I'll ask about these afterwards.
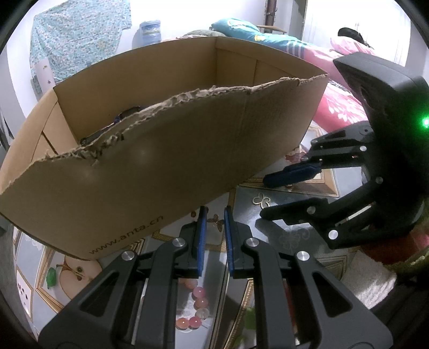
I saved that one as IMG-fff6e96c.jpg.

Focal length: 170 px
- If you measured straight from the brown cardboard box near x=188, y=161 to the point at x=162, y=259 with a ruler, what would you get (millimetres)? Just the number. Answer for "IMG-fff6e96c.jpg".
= 55
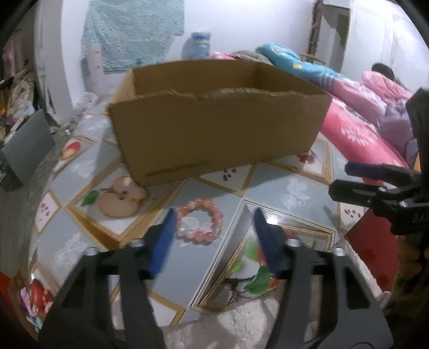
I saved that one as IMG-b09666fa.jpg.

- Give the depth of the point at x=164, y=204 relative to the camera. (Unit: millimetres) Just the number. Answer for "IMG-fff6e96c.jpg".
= 110
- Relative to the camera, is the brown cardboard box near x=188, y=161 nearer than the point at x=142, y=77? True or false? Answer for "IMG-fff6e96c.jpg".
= true
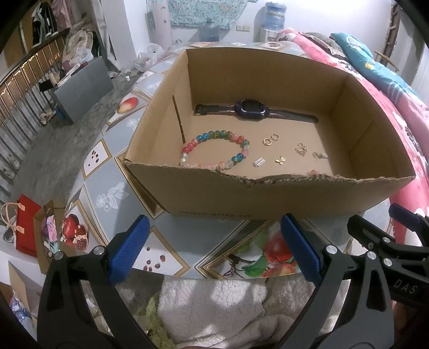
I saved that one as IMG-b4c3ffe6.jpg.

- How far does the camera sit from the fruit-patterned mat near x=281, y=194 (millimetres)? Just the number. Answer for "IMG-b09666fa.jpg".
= 203
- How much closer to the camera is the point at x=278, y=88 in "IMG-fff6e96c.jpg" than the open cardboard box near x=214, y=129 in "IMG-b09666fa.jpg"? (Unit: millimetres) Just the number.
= 77
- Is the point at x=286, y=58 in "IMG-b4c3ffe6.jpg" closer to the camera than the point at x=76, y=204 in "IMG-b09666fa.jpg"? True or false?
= false
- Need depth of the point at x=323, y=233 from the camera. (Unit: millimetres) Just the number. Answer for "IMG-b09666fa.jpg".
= 163
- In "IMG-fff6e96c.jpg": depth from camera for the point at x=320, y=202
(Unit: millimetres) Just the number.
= 105
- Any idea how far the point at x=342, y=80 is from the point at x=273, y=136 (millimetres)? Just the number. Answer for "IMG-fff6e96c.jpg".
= 602
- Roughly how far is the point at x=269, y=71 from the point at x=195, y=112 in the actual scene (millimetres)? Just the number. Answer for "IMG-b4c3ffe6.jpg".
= 149
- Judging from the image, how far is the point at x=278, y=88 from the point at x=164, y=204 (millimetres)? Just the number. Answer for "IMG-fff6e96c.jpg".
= 110
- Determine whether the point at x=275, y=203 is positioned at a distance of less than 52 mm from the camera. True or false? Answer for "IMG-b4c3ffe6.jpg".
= false
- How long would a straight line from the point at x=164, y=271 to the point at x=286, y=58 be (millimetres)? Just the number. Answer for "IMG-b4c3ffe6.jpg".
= 348
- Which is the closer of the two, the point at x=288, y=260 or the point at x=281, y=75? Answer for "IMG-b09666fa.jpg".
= point at x=288, y=260
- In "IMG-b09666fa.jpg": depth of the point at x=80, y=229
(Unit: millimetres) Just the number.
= 140
